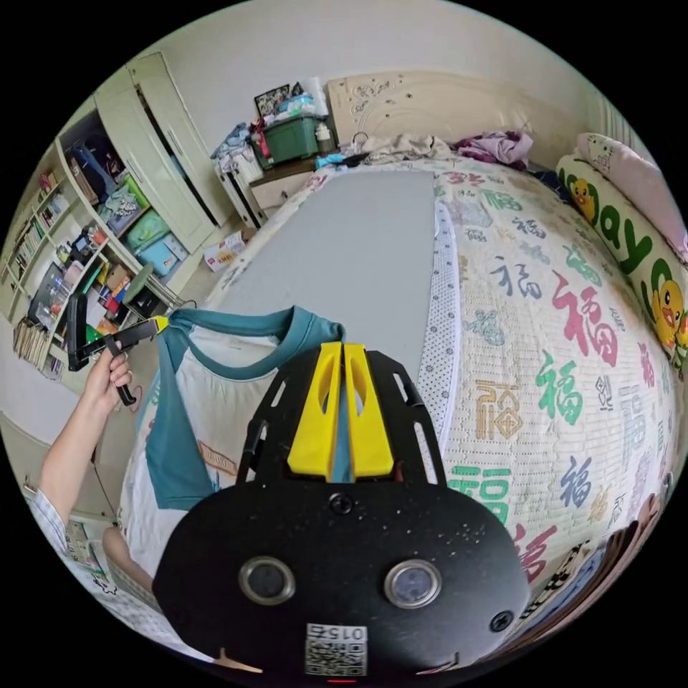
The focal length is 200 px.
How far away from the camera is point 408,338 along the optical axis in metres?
0.303

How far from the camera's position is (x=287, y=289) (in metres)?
0.418

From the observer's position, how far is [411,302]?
334 mm

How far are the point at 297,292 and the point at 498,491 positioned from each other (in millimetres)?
488

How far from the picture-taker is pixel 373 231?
18.10 inches

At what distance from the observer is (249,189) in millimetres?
1171

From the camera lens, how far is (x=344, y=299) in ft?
1.203

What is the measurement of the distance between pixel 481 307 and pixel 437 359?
14.1cm

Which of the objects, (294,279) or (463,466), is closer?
(463,466)

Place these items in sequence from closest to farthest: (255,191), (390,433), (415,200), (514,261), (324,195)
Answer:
(390,433)
(514,261)
(415,200)
(324,195)
(255,191)

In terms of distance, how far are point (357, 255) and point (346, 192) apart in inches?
17.59

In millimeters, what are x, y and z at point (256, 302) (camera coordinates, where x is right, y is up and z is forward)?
(-203, 112, 425)

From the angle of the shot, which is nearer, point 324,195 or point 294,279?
point 294,279

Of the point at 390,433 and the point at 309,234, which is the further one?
the point at 309,234

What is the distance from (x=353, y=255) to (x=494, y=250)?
34.0 cm

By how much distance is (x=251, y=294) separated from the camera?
44.4 centimetres

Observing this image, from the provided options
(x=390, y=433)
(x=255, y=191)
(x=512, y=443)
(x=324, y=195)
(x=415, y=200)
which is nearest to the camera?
(x=390, y=433)

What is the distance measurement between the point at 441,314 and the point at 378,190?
23.23 inches

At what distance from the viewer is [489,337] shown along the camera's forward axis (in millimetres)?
280

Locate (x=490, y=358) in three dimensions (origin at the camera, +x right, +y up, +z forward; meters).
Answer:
(0.221, -0.010, 0.264)

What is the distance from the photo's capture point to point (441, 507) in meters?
0.043

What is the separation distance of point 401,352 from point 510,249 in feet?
1.340

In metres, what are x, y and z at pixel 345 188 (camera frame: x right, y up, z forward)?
(-0.003, 0.652, 0.659)
